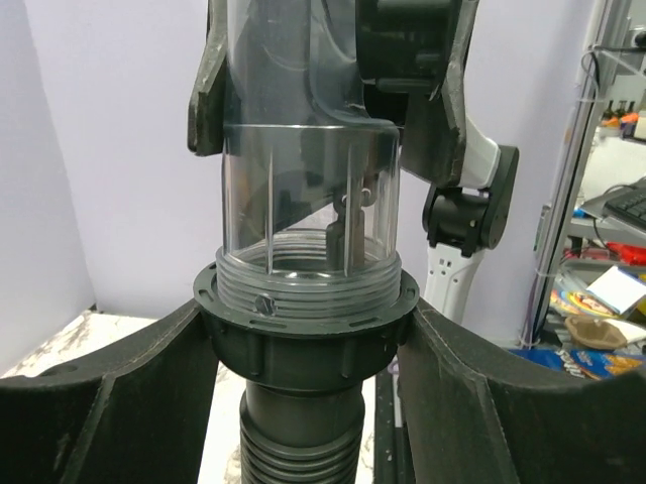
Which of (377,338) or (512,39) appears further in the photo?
(512,39)

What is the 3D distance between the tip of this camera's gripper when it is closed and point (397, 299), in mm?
42

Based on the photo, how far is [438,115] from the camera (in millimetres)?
106

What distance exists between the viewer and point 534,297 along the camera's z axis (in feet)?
2.70

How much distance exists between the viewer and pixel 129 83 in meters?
0.77

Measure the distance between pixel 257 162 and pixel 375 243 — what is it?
0.122ft

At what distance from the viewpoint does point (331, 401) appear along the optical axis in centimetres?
11.6

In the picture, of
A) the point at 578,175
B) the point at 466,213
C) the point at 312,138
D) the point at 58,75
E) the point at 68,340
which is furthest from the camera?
the point at 68,340

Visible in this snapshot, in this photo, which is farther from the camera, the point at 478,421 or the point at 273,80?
the point at 273,80

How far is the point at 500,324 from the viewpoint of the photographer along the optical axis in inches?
35.06

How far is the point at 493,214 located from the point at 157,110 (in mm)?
665

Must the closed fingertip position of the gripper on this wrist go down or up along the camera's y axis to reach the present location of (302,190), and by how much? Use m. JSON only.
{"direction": "up", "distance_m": 0.033}

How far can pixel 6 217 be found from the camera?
0.74 metres

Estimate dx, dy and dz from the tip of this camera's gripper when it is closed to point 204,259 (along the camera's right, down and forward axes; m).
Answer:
(-0.275, 0.011, 0.767)

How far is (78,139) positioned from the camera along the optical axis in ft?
2.75

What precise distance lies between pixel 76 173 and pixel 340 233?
967mm

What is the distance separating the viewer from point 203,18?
706mm

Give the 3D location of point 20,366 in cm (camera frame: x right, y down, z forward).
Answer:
(-60.5, 23.7, 77.4)

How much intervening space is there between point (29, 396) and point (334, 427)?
3.51 inches

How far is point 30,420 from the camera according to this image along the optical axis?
51 mm

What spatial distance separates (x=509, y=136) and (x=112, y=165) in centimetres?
81.4

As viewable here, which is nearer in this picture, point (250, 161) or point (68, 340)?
point (250, 161)

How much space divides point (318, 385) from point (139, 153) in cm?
85.9

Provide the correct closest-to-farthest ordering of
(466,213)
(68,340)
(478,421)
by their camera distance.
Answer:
1. (478,421)
2. (466,213)
3. (68,340)

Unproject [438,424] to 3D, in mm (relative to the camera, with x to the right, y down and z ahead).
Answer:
(26, 40, 89)

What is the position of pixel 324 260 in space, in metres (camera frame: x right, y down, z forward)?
(0.000, 0.004, 0.101)

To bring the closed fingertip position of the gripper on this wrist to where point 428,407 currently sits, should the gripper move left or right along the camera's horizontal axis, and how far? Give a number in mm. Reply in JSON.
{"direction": "right", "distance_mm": 32}
